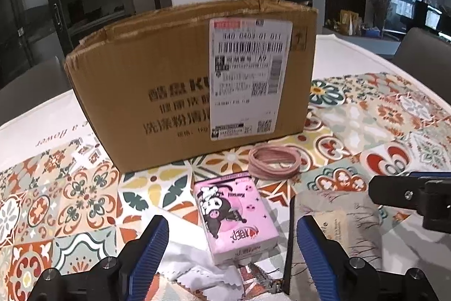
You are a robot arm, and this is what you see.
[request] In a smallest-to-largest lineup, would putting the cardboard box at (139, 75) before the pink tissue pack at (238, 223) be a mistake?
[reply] Yes.
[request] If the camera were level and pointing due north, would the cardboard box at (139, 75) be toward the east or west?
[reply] West.
